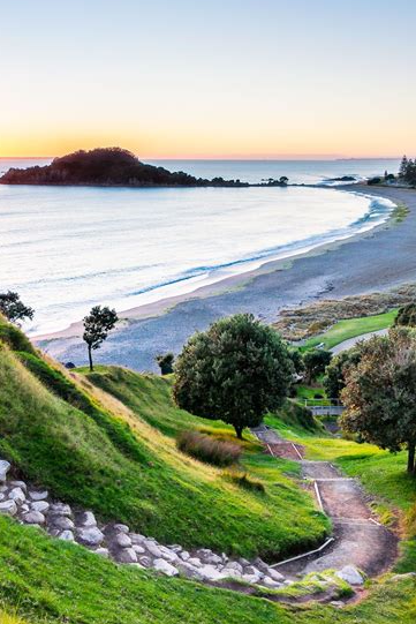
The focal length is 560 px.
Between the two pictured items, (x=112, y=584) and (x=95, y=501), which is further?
(x=95, y=501)

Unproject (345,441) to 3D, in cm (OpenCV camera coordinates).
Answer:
(920, 867, 3739)

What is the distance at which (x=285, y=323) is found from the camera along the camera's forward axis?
220ft

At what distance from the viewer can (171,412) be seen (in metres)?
33.9

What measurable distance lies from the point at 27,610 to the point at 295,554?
1003 cm

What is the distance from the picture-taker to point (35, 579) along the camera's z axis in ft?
30.0

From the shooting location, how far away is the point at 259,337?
31281 mm

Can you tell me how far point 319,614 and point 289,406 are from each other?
1190 inches

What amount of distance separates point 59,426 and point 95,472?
1710 millimetres

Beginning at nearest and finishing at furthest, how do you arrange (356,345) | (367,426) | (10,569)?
(10,569)
(367,426)
(356,345)

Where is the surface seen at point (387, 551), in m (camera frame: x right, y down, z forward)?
(5.47, 7.30, 17.04)

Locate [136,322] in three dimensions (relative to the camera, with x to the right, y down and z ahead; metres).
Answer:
(-8.33, 1.24, 64.82)

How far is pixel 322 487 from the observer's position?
23609 millimetres

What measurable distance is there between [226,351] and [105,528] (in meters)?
18.8

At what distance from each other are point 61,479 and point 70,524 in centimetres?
157

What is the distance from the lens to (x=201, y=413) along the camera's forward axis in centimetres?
3183

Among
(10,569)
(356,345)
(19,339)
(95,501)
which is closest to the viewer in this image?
(10,569)

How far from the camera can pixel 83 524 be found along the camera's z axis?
12390 mm

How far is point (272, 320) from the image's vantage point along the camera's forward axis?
6820 centimetres

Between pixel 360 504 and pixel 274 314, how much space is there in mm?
49446

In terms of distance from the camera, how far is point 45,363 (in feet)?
62.2

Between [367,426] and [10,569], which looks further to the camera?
[367,426]
